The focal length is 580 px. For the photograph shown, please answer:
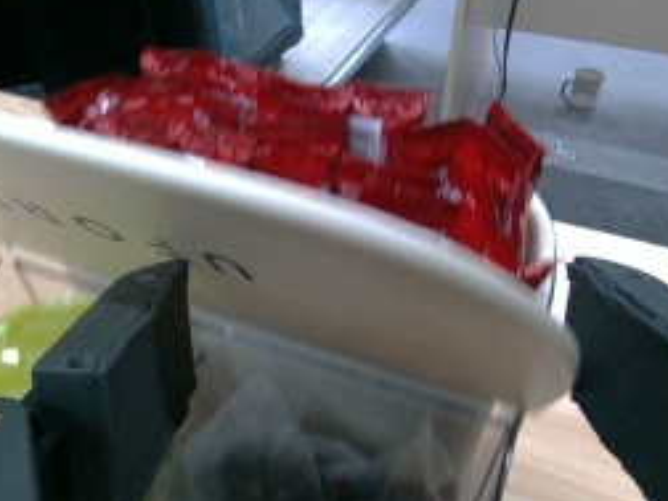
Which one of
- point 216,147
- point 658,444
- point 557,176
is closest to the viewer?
point 658,444

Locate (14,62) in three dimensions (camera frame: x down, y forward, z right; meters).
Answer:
(-0.490, 1.495, -0.831)

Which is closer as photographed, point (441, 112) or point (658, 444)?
point (658, 444)

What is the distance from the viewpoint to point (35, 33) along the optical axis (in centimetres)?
144.7

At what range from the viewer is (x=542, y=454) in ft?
0.831

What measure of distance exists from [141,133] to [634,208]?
58.91 inches

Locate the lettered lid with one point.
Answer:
(168, 223)

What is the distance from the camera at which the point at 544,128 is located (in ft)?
5.607

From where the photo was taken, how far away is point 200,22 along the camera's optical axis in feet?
4.738

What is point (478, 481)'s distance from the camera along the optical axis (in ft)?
0.490

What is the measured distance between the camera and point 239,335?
6.46 inches

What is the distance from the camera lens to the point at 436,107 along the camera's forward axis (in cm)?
179.4

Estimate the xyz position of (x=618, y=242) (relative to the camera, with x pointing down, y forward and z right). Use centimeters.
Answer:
(-0.5, 35.6, 17.6)

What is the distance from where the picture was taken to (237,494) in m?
0.158

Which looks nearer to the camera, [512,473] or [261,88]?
[261,88]

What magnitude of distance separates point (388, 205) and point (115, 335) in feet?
0.308

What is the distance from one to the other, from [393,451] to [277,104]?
4.15 inches

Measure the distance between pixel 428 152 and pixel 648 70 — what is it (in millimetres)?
2159
